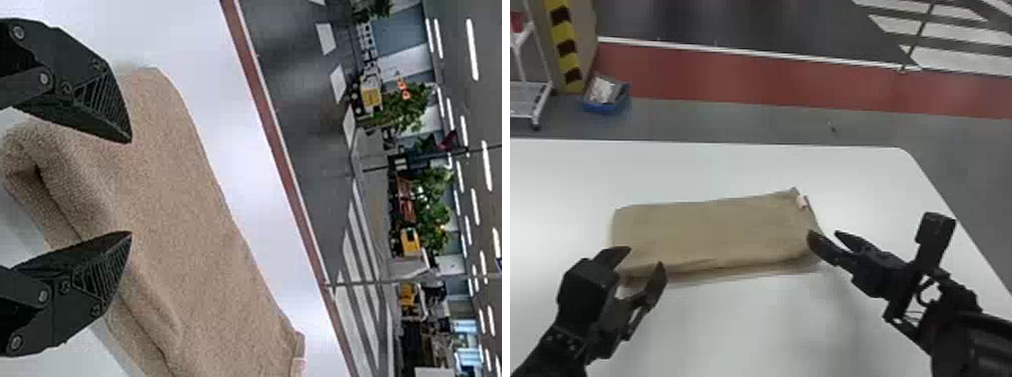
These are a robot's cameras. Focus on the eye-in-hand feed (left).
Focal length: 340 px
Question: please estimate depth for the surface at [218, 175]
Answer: 42 cm

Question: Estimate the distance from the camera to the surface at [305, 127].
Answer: 422 cm

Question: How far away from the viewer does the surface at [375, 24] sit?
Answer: 1344 cm

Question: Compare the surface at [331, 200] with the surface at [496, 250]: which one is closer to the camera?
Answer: The surface at [331, 200]

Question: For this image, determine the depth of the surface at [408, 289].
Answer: 844 cm

